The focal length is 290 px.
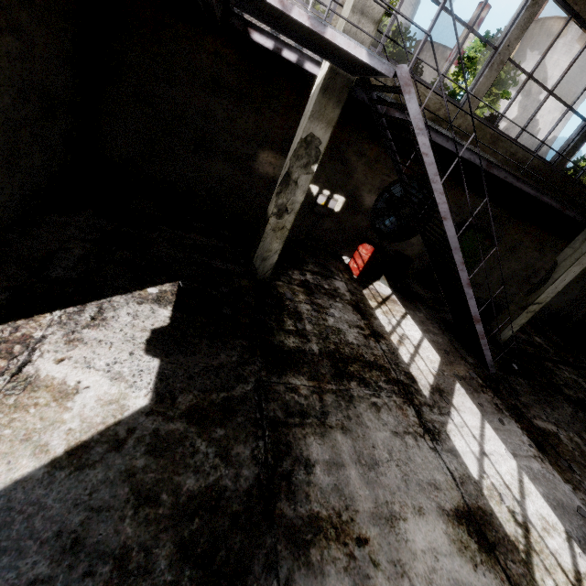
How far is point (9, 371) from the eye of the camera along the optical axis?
3047 mm

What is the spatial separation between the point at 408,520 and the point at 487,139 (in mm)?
9622

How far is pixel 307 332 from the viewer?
5637 mm

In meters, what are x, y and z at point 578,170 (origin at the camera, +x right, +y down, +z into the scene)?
(19.19, -8.23, 19.72)

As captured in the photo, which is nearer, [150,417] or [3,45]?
[150,417]

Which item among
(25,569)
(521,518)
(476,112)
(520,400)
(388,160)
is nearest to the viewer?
(25,569)

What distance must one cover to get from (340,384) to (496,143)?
8.61 meters

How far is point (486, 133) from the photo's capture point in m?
8.30

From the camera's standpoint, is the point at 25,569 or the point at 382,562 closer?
the point at 25,569

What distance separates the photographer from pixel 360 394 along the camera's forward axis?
487cm

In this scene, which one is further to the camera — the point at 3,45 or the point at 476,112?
the point at 476,112

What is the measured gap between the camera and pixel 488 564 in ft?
11.3

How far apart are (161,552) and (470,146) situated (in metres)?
7.74

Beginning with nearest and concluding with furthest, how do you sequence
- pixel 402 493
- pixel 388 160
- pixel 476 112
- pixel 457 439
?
1. pixel 402 493
2. pixel 457 439
3. pixel 388 160
4. pixel 476 112

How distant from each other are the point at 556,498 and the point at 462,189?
803 cm

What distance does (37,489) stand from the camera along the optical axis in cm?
243

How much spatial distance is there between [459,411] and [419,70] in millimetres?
12445

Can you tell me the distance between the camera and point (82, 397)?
3127mm

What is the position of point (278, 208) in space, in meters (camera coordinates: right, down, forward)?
(-0.27, -1.60, 5.54)

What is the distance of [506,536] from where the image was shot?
3.85m

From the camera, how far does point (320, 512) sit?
3168mm

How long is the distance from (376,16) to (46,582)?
22.6 feet

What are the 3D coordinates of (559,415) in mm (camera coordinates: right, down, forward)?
(6430, 2945, 7059)
